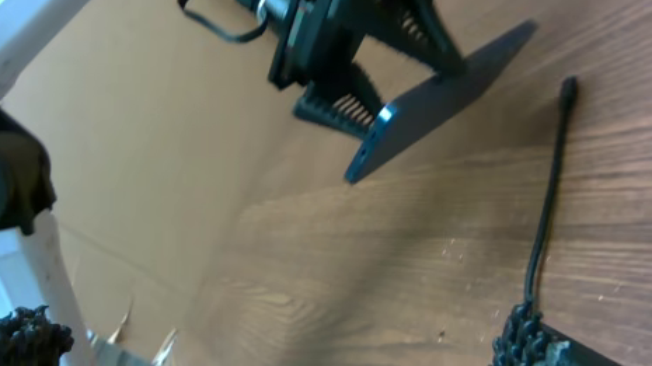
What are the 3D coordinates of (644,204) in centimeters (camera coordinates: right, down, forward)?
(16.8, 1.1, 25.8)

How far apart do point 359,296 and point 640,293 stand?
238mm

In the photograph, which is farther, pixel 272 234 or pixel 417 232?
pixel 272 234

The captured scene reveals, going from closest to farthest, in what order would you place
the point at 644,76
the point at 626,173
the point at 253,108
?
the point at 626,173 < the point at 644,76 < the point at 253,108

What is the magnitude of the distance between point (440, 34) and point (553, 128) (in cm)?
13.7

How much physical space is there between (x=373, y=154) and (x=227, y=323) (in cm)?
51.1

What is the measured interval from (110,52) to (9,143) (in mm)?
722

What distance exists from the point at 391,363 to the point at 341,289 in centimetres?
12.5

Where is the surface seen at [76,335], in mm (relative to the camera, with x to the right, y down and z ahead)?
(-191, 117, 333)

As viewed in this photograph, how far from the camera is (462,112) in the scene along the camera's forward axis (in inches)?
17.90

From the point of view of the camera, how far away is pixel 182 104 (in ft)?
3.23

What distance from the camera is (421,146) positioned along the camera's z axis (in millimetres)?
487

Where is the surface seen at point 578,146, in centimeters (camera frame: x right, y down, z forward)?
(16.5, -2.4, 31.5)

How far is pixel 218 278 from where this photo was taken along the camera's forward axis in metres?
0.88

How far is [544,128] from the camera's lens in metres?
0.35

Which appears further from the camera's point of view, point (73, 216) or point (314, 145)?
point (73, 216)

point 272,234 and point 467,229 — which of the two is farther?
point 272,234

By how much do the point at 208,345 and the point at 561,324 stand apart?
583 mm

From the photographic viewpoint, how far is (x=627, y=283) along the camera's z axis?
243 mm

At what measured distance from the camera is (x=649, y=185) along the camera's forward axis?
0.26 m

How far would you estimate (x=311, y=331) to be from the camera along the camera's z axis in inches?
18.61

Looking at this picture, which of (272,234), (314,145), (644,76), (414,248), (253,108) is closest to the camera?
(644,76)

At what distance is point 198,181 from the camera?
1.00 m
